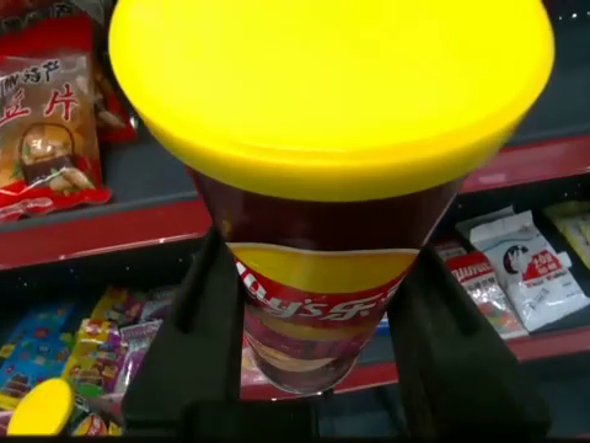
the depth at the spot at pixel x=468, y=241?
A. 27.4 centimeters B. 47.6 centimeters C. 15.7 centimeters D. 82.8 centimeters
D

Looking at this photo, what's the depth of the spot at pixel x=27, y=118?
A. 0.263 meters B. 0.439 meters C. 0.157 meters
B

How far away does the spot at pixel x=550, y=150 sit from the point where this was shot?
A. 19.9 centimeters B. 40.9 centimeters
B

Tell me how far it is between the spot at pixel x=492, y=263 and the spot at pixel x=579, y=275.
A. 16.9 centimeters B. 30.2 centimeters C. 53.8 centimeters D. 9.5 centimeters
A

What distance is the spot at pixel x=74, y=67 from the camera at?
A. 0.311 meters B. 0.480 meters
B

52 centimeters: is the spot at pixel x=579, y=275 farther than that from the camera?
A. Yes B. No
A

